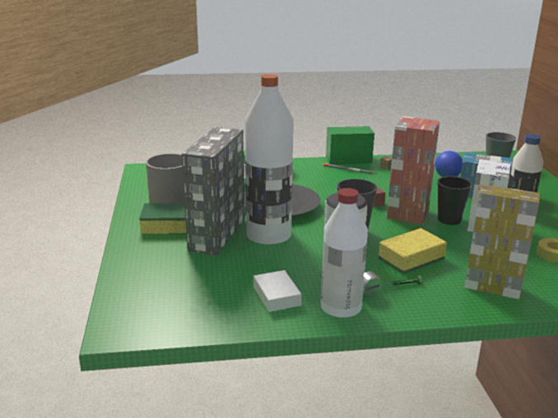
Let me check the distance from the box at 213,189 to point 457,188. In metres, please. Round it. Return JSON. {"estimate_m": 0.5}
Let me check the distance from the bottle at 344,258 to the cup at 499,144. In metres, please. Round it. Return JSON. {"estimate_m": 0.8}
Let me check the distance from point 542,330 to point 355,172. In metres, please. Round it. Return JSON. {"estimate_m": 0.7}
